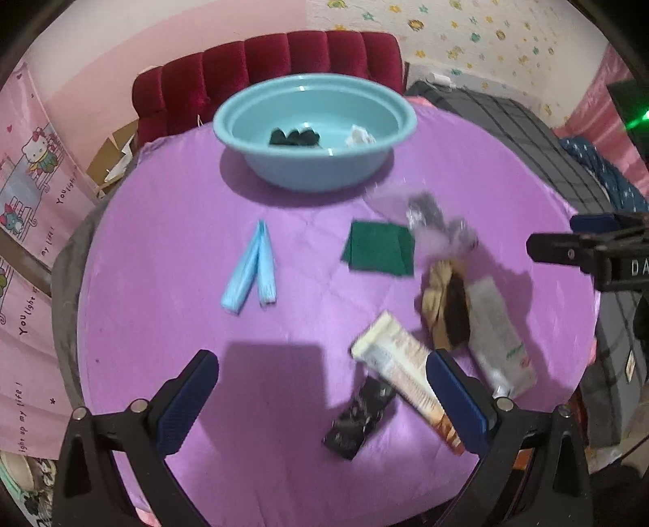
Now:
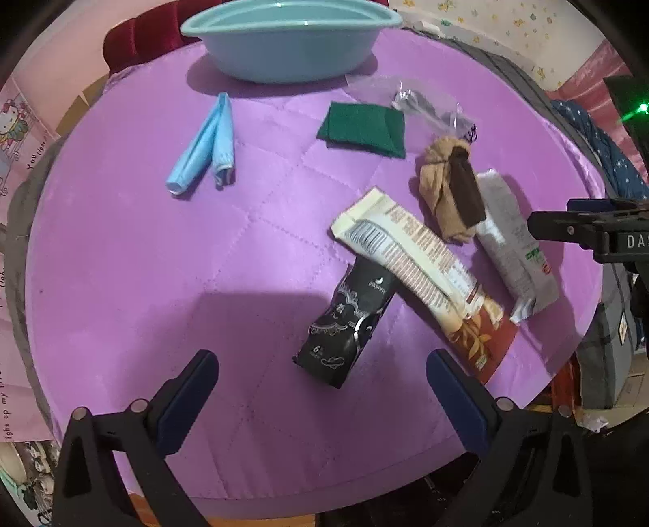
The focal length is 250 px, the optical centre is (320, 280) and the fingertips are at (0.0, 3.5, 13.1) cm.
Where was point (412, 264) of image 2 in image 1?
[407, 379]
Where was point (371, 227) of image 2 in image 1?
[380, 350]
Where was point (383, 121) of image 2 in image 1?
[396, 242]
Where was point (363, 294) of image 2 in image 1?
[370, 402]
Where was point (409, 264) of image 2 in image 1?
[405, 379]
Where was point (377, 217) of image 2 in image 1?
[386, 342]
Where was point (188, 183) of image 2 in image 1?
[239, 305]
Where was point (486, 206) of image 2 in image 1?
[474, 321]
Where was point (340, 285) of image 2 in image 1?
[355, 393]
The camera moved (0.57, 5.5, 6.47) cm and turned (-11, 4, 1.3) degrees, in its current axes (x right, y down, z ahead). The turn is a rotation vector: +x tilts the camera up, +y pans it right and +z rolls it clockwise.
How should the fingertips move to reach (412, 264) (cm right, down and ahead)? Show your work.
Match in image 1: (407, 379)
Lens distortion: too large to triangulate
Depth by eye ≈ 15.0 cm
Right of the camera ≈ 5.8 cm
Down from the camera ≈ -1.0 cm
Offset = (right, down, depth) - fingertips = (5.8, -1.0, 15.0) - (0.0, 3.5, 13.1) = (5.8, -4.5, 1.9) cm
Is that point where the fingertips would close? no
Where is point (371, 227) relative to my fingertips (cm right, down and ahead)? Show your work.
Match in image 1: (380, 350)
Lens distortion: too large to triangulate
Depth by eye ≈ 15.7 cm
Right of the camera = (x - centre x) × depth / focal length = (371 - 320) × 15.7 / 250 = 3.2 cm
Down from the camera = (y - centre y) × depth / focal length = (227 - 280) × 15.7 / 250 = -3.3 cm
Offset = (right, down, depth) - fingertips = (3.2, -3.3, 15.7) - (0.0, 3.5, 13.1) = (3.2, -6.8, 2.6) cm
Is that point where the fingertips would close? no
